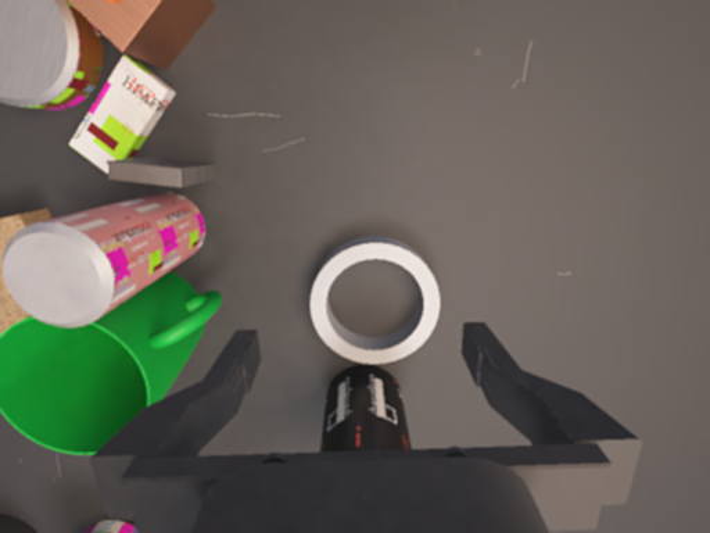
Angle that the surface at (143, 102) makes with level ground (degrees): 0°
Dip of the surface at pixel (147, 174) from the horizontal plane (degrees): 1°
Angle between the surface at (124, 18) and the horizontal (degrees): 0°
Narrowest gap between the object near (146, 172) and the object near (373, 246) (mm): 103 millimeters
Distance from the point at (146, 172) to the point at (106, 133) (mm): 76 millimeters
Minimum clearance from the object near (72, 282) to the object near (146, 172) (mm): 13 millimeters
